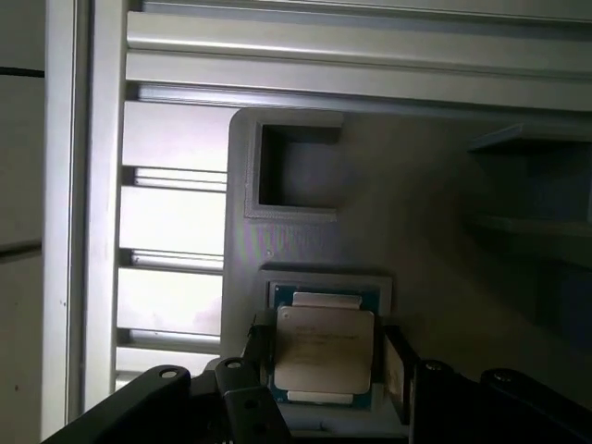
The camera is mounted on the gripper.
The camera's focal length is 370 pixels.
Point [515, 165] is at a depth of 0.16 m.
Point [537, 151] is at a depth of 0.15 m.
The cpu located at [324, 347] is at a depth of 0.16 m.
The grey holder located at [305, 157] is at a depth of 0.16 m.
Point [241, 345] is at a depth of 0.17 m.
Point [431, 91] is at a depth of 0.17 m.
